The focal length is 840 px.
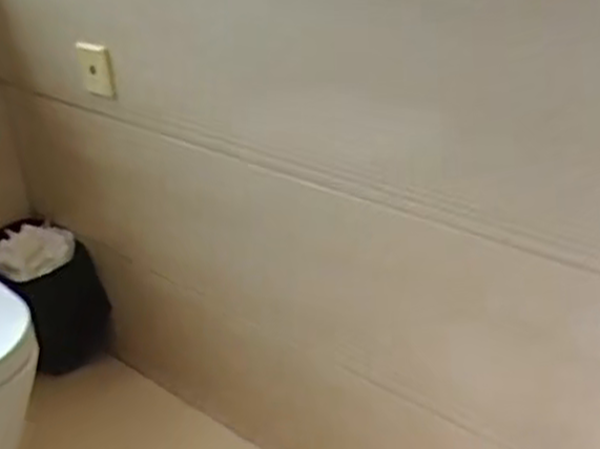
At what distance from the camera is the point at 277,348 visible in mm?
1513

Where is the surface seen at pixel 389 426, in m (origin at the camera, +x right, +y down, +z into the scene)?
(0.125, 0.284, 1.183)

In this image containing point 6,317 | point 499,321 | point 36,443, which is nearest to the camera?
point 499,321

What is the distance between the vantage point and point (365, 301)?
1.10 metres

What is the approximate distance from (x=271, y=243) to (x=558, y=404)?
0.52 meters

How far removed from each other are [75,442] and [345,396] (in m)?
0.58

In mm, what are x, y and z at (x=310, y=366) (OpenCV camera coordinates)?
(17, 225, 1331)

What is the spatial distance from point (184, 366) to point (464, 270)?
851mm

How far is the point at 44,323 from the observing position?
162.7cm

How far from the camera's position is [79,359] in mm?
1694

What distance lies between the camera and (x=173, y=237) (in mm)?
1509

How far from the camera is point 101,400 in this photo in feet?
5.32

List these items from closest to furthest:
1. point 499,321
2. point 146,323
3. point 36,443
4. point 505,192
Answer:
point 505,192, point 499,321, point 36,443, point 146,323

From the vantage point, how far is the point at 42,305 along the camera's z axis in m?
1.61

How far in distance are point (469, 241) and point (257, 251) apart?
0.51m

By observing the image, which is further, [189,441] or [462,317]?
[189,441]

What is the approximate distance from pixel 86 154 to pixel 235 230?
0.33 m

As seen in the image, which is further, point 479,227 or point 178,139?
point 178,139

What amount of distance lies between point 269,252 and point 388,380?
334 millimetres

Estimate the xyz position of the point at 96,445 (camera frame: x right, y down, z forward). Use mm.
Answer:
(-370, 402, 1532)

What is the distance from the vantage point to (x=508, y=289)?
100.6cm

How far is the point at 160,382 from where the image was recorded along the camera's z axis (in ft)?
5.69
